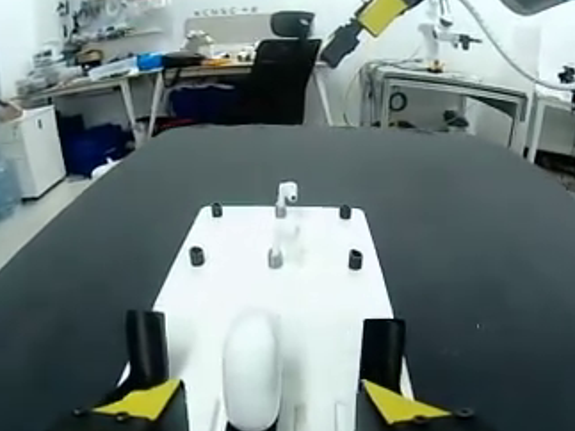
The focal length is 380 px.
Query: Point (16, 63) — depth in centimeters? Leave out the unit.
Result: 264.0
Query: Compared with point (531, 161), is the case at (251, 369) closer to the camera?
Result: Yep
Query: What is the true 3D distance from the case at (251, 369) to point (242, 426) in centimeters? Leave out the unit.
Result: 2.5
